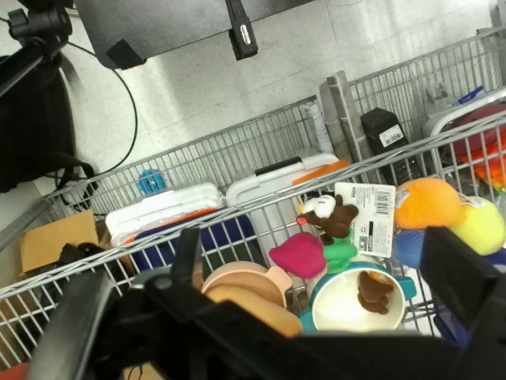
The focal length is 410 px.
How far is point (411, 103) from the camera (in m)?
1.15
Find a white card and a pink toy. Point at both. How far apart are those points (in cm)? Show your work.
White card: pixel (370, 196), depth ≈ 52.9 cm
Pink toy: pixel (297, 256), depth ≈ 54.6 cm
Offset in the image plane ≈ 12.3 cm
Depth offset = 54.6 - 52.9 = 1.7 cm
Total distance = sqrt(offset in the image plane^2 + depth offset^2) = sqrt(12.3^2 + 1.7^2) = 12.4 cm
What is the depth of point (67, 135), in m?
1.17
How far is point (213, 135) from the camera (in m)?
1.20
